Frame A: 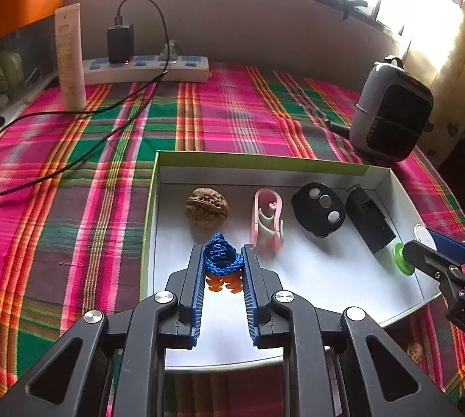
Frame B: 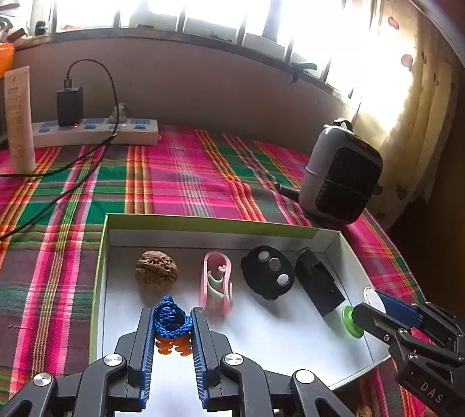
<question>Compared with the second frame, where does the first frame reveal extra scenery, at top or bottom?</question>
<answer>Bottom</answer>
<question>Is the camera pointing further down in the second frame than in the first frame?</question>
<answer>No</answer>
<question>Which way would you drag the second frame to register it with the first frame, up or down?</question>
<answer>Up</answer>
